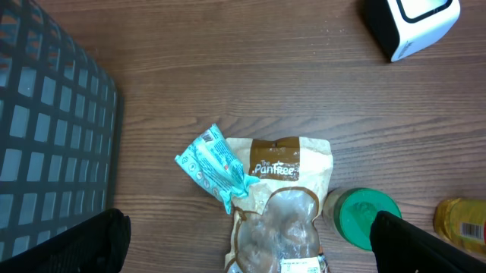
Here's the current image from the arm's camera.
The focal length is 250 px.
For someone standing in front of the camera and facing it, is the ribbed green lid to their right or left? left
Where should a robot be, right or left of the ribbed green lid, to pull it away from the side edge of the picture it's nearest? left
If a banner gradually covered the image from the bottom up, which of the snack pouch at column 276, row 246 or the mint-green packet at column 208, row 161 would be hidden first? the snack pouch
